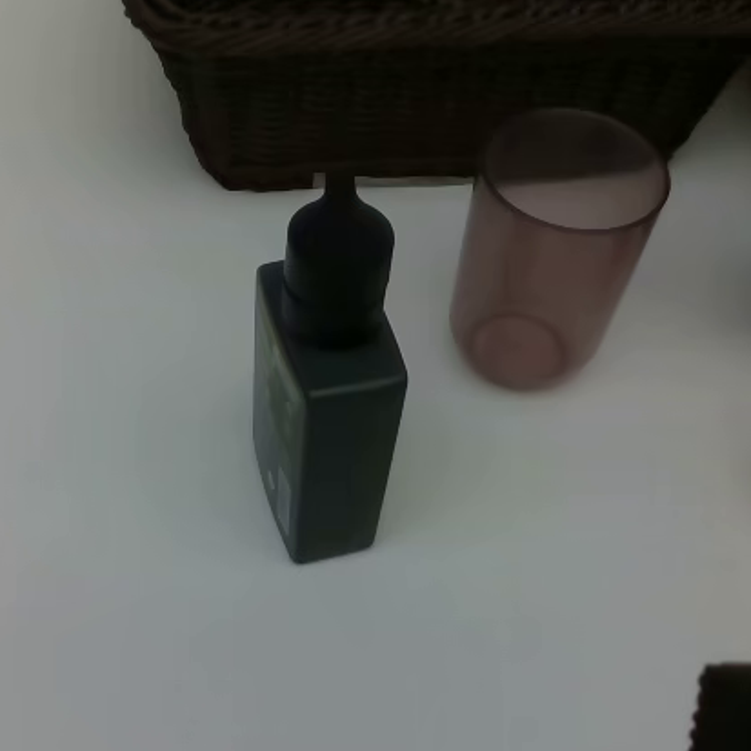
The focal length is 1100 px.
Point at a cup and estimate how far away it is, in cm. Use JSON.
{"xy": [553, 250], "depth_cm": 39.0}
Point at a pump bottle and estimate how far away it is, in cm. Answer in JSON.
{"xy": [330, 413], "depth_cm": 33.8}
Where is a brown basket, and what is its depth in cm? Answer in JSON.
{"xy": [435, 88], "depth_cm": 47.6}
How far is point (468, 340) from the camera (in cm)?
45.8
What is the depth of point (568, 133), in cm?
41.2
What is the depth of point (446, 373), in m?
0.471
